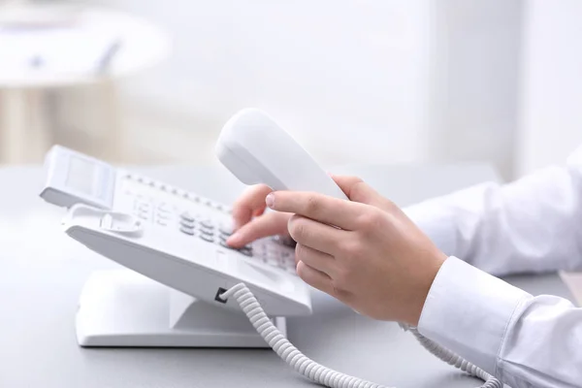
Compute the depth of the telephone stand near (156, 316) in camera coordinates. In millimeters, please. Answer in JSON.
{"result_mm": 959}
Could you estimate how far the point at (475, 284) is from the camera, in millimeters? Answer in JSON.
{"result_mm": 894}
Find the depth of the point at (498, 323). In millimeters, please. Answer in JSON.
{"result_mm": 884}
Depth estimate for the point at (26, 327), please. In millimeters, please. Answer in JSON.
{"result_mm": 969}
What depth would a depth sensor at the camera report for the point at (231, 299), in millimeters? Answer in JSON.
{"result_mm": 933}
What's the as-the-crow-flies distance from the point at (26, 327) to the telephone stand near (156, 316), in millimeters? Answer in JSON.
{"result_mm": 94}
